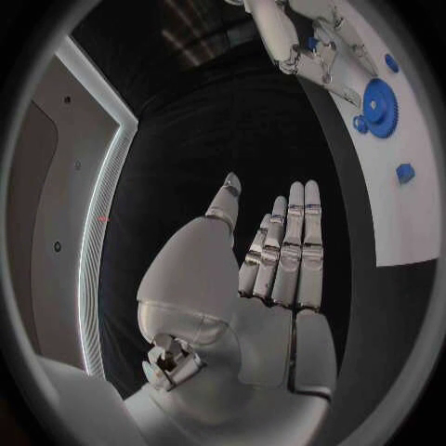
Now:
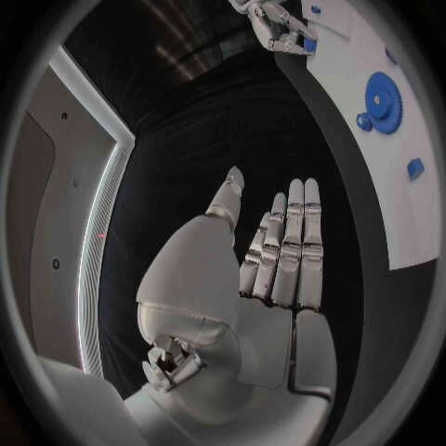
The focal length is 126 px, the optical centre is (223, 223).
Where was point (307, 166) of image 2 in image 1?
[308, 161]
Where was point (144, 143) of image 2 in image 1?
[147, 128]
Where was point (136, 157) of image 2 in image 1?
[138, 141]
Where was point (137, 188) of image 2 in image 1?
[139, 172]
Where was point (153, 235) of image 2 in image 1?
[155, 219]
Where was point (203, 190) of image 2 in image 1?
[205, 176]
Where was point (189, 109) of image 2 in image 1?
[193, 95]
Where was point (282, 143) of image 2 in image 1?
[284, 136]
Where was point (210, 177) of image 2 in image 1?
[212, 165]
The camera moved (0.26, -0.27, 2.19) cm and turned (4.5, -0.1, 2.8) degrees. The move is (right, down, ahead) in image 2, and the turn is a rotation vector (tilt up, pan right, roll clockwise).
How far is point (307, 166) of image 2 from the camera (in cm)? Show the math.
Match in image 1: (308, 161)
Lens distortion: too large to triangulate
Estimated depth ≈ 53.3 cm
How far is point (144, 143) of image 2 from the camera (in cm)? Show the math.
Match in image 1: (147, 128)
Lens distortion: too large to triangulate
Estimated depth ≈ 124.7 cm
